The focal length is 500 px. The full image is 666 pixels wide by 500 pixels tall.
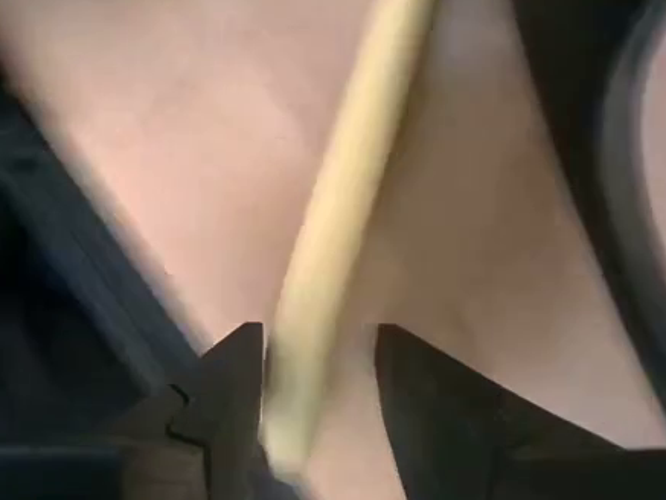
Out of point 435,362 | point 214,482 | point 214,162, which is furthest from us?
point 214,162

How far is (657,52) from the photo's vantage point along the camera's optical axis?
0.088 metres

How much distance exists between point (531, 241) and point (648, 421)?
0.144ft

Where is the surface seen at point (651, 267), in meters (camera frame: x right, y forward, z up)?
(0.058, 0.096, -0.003)

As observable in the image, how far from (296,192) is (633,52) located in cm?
6.4

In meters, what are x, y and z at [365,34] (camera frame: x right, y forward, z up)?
(0.006, 0.092, 0.040)

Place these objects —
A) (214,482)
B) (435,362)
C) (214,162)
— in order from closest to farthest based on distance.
(214,482) < (435,362) < (214,162)

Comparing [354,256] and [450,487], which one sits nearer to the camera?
[450,487]

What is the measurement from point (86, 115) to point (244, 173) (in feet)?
0.133

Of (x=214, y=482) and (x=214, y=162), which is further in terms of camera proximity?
(x=214, y=162)

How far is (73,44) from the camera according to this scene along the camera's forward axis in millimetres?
105

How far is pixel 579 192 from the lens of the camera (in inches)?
3.74

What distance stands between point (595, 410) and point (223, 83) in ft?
0.334

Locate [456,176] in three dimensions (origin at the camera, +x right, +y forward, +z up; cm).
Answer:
(2.3, 9.8, 1.4)

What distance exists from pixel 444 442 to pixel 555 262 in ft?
0.144

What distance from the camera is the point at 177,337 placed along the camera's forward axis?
11.7 centimetres

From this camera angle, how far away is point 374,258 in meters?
0.105

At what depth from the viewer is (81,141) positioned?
0.110 metres

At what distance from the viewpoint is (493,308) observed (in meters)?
0.103

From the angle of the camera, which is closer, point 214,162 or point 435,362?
point 435,362

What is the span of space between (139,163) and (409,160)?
0.060 m

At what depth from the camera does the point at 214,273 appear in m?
0.112

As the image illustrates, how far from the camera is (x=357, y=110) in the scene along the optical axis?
3.55 inches
